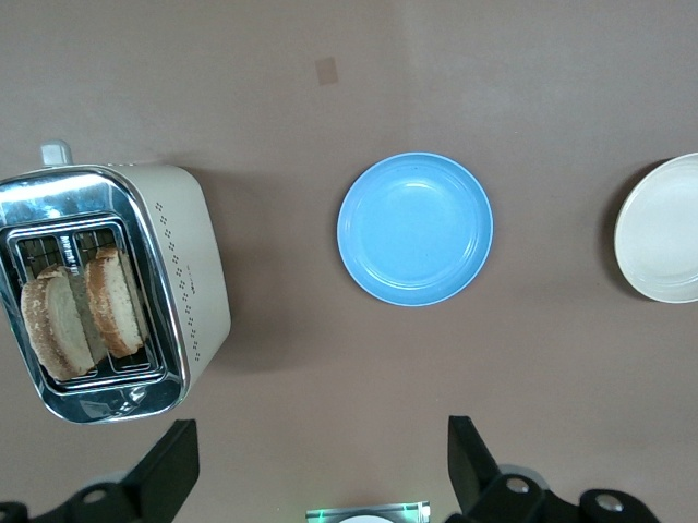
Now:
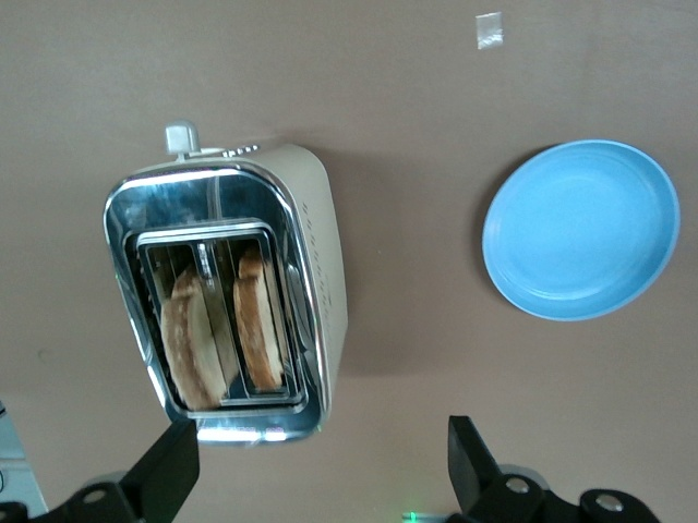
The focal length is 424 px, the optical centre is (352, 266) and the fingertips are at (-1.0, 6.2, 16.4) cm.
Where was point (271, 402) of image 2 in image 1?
[135, 377]
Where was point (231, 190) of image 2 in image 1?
[86, 189]
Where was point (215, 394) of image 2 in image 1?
[78, 365]
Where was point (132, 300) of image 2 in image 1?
[4, 287]
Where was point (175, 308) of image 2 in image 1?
[35, 286]
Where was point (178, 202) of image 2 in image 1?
[42, 200]
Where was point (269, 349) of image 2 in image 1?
[120, 318]
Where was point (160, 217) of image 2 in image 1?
[27, 213]
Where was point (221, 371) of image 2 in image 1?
[89, 348]
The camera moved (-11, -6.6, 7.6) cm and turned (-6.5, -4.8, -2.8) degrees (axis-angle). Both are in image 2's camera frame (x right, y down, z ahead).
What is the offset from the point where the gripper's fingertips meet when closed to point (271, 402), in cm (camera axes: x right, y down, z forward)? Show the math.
Match in image 1: (135, 377)
Lens distortion: small
Corrected for the turn = (135, 377) rotated by (6.5, 4.8, 2.8) degrees = (178, 315)
Parallax in x = 178 − 271 = -93 px
Pixels from centre = 178 − 352 = -174 px
Depth = (focal length × move right − pixels from centre × move ahead) / parallax = (424 × (-11) − (-174) × 7.6) / (-93) = (-4664 − (-1322.4)) / (-93) = -3341.6 / (-93) = 35.9 cm
Right of the camera = (x − centre x) × depth / focal length = (271 − 352) × 35.9 / 424 = -6.9 cm
Down from the camera = (y − centre y) × depth / focal length = (402 − 266) × 35.9 / 424 = 11.5 cm
From the fingertips = (right, down, depth) − fingertips = (-6.9, 11.5, 35.9) − (-1.0, 6.2, 16.4) = (-5.9, 5.3, 19.5) cm
Would closing now pinch that exact spot? no
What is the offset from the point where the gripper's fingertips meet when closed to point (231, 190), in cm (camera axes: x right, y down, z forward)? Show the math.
Match in image 1: (86, 189)
Lens distortion: small
Corrected for the turn = (86, 189) rotated by (6.5, 4.8, 2.8) degrees = (132, 131)
Parallax in x = 132 − 231 = -99 px
Pixels from centre = 132 − 352 = -220 px
Depth = (focal length × move right − pixels from centre × move ahead) / parallax = (424 × (-11) − (-220) × 7.6) / (-99) = (-4664 − (-1672)) / (-99) = -2992 / (-99) = 30.2 cm
Right of the camera = (x − centre x) × depth / focal length = (231 − 352) × 30.2 / 424 = -8.6 cm
Down from the camera = (y − centre y) × depth / focal length = (190 − 266) × 30.2 / 424 = -5.4 cm
From the fingertips = (right, down, depth) − fingertips = (-8.6, -5.4, 30.2) − (-1.0, 6.2, 16.4) = (-7.6, -11.6, 13.8) cm
Would closing now pinch that exact spot? no
